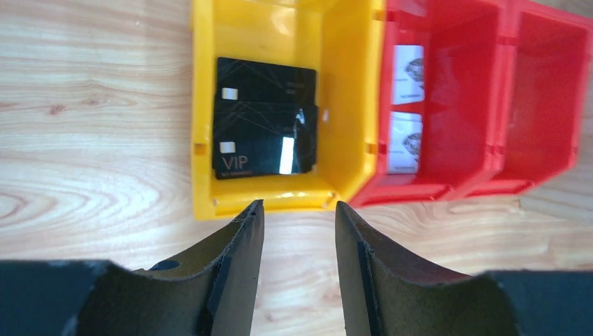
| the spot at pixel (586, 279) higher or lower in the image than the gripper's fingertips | lower |
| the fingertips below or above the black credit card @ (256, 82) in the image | below |
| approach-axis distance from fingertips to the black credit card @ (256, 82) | 13.0 cm |
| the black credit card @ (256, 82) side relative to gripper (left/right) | left |
